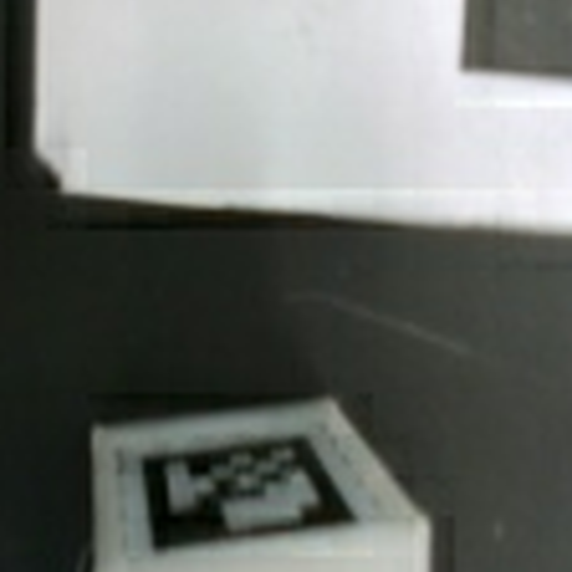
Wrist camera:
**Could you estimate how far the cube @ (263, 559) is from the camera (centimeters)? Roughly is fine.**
~7 cm

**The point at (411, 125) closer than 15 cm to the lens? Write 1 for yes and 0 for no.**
1

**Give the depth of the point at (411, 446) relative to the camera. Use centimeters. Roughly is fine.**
~11 cm

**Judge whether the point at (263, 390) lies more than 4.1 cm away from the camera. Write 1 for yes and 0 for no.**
1

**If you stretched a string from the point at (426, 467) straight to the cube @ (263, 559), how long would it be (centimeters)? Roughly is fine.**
~4 cm

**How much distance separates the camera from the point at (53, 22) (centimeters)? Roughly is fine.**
~9 cm

